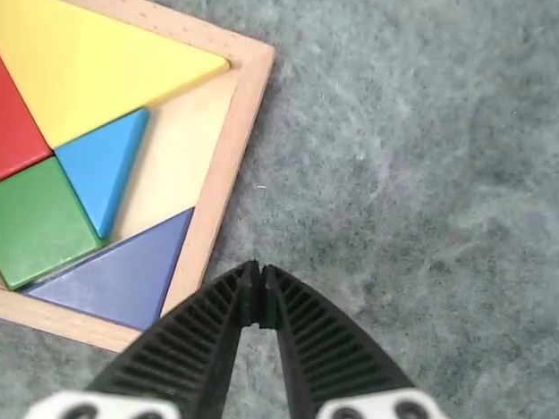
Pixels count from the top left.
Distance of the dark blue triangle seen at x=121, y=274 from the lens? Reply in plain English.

The dark blue triangle seen at x=121, y=274 is at a depth of 14.8 cm.

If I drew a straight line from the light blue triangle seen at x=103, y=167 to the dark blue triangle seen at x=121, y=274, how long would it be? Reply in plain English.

Taking depth into account, the light blue triangle seen at x=103, y=167 and the dark blue triangle seen at x=121, y=274 are 3.9 cm apart.

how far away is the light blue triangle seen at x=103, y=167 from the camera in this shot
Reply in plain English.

The light blue triangle seen at x=103, y=167 lies at roughly 14.6 cm from the camera.

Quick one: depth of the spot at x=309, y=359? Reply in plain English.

The estimated depth of the spot at x=309, y=359 from the camera is 8.9 cm.

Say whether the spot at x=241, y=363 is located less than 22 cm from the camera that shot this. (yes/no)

yes

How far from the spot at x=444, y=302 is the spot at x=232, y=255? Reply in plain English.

A straight line from the spot at x=232, y=255 to the spot at x=444, y=302 would be 8.7 cm long.

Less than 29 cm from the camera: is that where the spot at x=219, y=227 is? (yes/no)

yes

